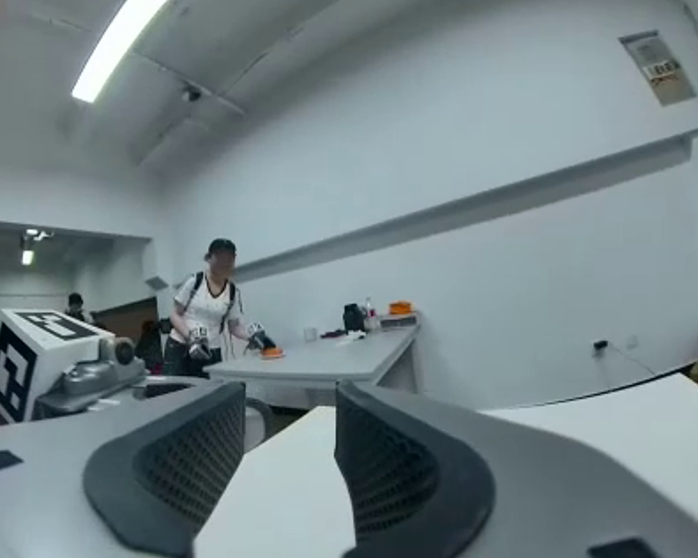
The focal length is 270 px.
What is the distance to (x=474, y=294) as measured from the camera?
1741 millimetres

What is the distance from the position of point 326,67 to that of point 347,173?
1.06 metres

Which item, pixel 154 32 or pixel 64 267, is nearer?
pixel 154 32

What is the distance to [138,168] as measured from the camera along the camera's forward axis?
252.8cm

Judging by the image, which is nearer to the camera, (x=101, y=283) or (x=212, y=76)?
(x=212, y=76)

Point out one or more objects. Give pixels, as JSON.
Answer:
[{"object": "person", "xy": [214, 302]}]

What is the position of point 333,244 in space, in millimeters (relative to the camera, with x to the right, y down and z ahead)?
(-121, -271, 2106)

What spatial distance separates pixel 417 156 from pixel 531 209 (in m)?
0.80

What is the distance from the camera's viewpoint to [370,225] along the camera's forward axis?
1.90 metres

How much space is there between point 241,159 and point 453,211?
2001 mm

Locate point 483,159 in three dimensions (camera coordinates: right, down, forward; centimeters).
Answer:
(87.5, -72.0, 156.9)

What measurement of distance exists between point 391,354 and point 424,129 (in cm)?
146.1

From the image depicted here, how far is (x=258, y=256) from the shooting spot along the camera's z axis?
230.5 cm

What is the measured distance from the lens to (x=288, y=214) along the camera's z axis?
2.16 meters

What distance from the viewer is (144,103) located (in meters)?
1.85

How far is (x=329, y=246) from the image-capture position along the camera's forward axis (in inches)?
83.59

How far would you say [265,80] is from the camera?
200.3 centimetres
